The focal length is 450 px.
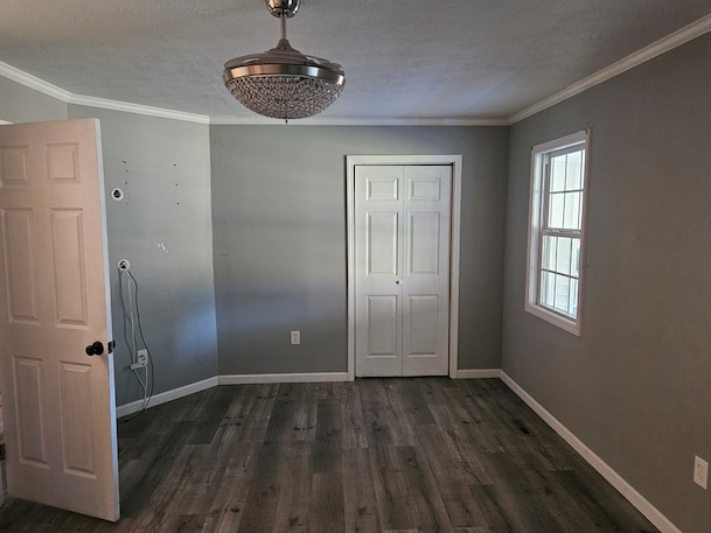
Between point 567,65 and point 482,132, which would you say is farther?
point 482,132

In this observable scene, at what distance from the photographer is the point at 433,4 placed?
5.73 feet

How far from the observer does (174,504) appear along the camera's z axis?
7.88ft

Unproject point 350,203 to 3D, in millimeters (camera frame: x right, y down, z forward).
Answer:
(-42, -556, 4008)

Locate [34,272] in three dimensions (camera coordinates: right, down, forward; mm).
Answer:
(-1578, 29, 2224)

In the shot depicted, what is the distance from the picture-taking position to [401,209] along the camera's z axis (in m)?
4.07

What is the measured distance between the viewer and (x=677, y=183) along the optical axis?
209 cm

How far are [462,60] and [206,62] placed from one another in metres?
1.37

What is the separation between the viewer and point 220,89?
297 centimetres

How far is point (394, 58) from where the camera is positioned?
238 cm

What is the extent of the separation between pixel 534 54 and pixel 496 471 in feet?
7.68

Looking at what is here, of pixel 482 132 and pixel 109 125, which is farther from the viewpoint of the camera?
pixel 482 132

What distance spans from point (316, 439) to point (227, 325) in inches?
57.3

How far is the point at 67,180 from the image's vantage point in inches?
83.3

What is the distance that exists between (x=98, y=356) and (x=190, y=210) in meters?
1.87

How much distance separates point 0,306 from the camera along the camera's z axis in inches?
90.7

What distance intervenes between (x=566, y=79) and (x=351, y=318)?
250cm

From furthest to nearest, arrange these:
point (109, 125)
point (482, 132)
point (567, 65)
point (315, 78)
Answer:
point (482, 132), point (109, 125), point (567, 65), point (315, 78)

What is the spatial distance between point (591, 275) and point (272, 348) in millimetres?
2666

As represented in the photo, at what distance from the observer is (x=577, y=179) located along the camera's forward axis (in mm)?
3078

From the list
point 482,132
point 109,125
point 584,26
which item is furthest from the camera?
point 482,132

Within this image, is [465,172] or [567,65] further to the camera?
[465,172]

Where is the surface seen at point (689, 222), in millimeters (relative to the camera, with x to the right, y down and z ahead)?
(1482, -197, 2015)
